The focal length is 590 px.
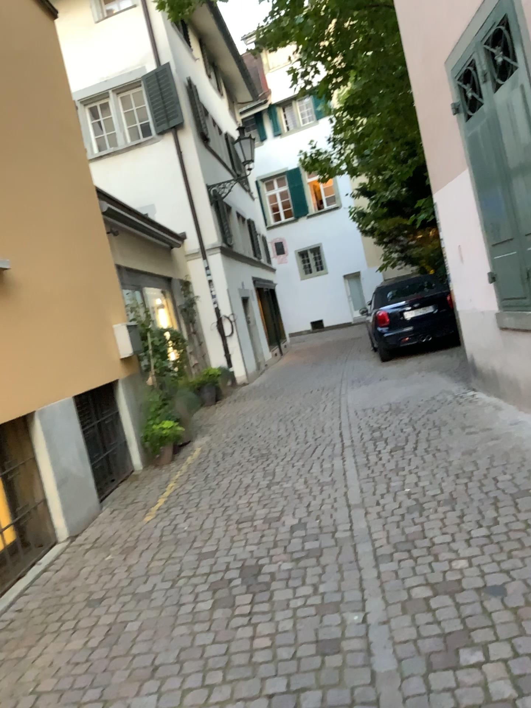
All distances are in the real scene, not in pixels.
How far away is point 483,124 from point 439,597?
136 inches

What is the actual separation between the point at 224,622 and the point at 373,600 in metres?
0.68

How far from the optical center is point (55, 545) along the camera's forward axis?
14.2 ft

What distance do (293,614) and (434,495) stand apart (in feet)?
4.58

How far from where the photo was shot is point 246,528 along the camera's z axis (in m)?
3.86

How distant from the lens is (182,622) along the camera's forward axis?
278cm

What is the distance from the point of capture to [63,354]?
4875mm

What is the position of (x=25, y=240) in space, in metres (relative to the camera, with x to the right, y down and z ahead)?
(-1.88, -0.83, 4.66)

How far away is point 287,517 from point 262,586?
3.06ft

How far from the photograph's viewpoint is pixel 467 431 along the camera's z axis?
15.9 ft

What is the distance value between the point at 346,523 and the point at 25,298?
2778 mm

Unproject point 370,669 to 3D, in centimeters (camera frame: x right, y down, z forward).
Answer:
(39, 117, 215)

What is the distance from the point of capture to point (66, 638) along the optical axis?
285 cm

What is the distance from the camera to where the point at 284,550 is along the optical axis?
3.37 m

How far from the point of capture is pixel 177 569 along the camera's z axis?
3402 mm

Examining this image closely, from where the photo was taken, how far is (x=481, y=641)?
2.17 m

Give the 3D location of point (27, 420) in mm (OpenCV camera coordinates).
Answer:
(-1676, 525, 4199)
